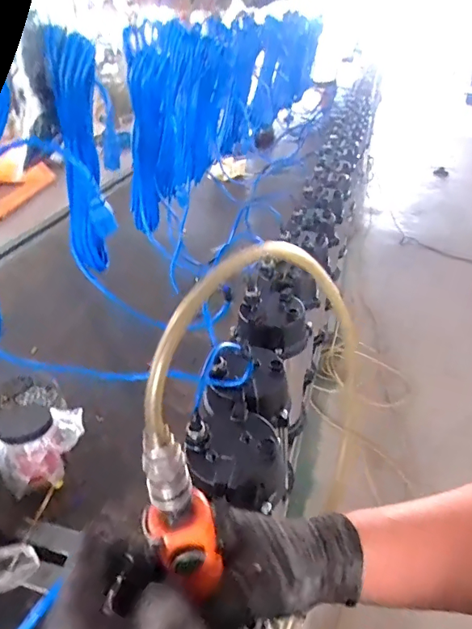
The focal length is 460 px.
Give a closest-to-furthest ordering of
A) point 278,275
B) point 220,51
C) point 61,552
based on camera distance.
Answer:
point 61,552 < point 278,275 < point 220,51

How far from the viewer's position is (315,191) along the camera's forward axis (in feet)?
4.148

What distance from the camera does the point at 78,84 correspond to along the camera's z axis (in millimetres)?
614

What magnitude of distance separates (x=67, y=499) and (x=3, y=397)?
26.0cm

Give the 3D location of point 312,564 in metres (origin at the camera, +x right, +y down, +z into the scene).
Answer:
(0.054, 0.176, 0.325)

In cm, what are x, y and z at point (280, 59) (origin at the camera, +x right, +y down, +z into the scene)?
(15.9, -92.2, 167.0)

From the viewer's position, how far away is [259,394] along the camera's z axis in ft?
2.096

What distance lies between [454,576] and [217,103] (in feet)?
3.938

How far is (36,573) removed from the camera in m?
0.670

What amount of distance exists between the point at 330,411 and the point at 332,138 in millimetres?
1162

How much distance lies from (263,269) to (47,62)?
474mm

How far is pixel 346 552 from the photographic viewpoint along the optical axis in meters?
0.329

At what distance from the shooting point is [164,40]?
0.937 metres

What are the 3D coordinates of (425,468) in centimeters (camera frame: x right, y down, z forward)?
(82.9, 67.3, 202.0)

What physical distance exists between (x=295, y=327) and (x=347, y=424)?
4.832 feet

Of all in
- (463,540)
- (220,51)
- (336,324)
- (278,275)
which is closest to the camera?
(463,540)

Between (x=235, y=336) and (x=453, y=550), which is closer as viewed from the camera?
(x=453, y=550)

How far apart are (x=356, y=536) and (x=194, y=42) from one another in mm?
1026

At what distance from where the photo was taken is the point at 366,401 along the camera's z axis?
2.116 metres

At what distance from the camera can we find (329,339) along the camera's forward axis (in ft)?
7.273

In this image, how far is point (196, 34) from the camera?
1.021 meters

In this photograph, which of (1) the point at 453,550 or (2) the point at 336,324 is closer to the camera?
(1) the point at 453,550

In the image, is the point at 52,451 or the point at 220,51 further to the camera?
the point at 220,51
